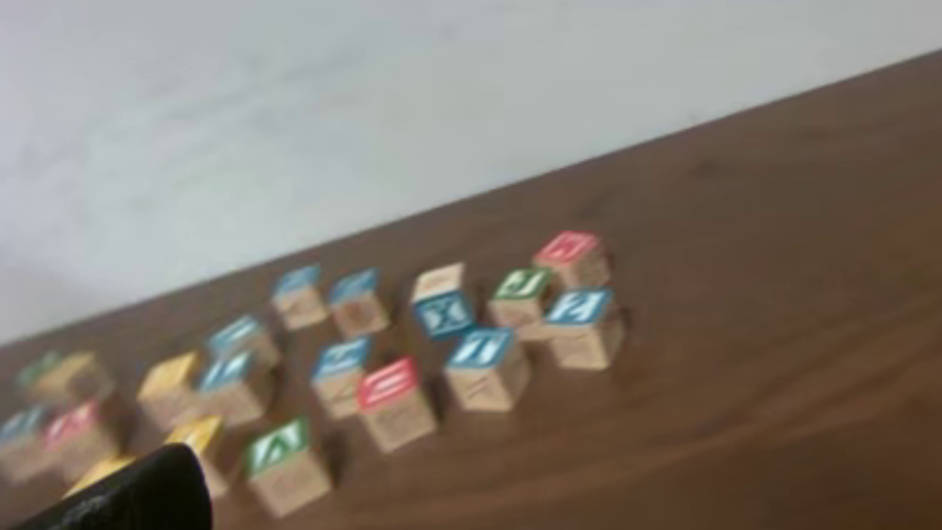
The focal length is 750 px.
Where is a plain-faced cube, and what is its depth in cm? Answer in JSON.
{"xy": [489, 369], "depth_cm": 37.1}
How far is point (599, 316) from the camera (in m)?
0.380
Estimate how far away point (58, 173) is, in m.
0.598
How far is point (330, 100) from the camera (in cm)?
58.5
